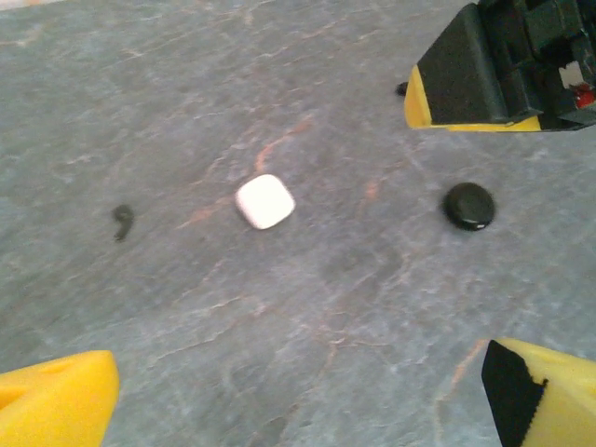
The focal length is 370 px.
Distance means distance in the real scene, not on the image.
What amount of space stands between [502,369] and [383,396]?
0.766ft

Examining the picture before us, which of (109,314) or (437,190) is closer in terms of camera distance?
(109,314)

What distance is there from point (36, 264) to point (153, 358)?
0.127m

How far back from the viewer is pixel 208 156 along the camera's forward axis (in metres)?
0.357

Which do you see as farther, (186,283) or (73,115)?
(73,115)

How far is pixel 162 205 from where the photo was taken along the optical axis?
33.3cm

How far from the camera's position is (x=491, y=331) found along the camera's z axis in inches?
12.65

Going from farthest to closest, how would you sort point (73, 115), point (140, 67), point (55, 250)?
point (140, 67) > point (73, 115) > point (55, 250)

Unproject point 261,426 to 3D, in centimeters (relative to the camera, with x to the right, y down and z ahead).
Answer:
(-2.4, 15.2, 27.4)

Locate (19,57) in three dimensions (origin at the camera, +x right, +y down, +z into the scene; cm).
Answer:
(-28.7, -17.5, 37.9)

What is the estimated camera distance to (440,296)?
1.077ft

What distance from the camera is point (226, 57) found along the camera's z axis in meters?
0.410

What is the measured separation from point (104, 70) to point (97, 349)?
0.932ft

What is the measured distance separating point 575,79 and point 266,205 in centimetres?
22.8

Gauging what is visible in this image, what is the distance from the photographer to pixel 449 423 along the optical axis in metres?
0.289

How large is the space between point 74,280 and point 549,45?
0.346 meters

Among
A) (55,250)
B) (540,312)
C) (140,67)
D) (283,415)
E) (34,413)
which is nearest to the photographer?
(34,413)

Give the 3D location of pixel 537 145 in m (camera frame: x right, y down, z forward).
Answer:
(0.275, -0.089, 0.408)

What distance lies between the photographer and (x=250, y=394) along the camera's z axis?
0.925ft

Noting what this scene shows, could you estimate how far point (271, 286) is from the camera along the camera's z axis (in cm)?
31.6

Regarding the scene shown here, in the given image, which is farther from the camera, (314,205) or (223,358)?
(314,205)

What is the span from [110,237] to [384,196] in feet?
0.839

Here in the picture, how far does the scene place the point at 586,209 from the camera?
1.254 feet
